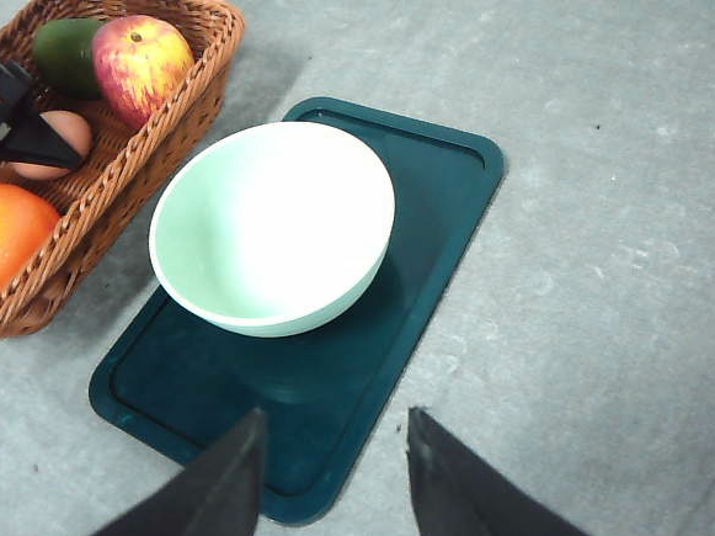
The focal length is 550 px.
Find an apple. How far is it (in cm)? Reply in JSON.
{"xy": [142, 54], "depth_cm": 36.3}
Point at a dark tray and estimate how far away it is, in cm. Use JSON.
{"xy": [180, 378], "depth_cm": 32.6}
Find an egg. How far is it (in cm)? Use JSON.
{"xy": [70, 126], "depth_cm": 39.4}
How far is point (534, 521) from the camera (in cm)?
7.8
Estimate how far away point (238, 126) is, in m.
0.426
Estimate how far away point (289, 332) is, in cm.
28.6
